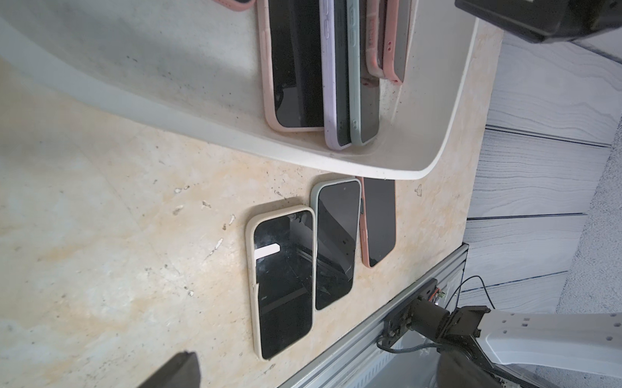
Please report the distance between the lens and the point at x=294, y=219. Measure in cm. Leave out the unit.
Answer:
24.8
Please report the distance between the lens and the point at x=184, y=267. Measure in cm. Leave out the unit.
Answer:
19.3
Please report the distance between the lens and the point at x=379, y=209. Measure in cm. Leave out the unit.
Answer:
35.4
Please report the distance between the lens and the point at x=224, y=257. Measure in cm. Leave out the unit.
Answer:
21.5
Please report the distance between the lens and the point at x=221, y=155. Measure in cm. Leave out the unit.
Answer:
19.8
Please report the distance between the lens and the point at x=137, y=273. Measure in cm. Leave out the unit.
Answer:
17.2
